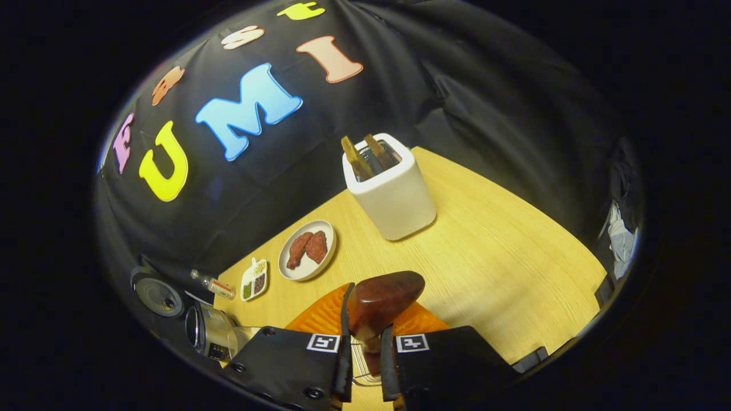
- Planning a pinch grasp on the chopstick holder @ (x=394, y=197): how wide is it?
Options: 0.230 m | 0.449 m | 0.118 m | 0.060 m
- 0.118 m
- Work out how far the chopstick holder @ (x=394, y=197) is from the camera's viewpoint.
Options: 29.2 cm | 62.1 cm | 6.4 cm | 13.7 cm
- 29.2 cm
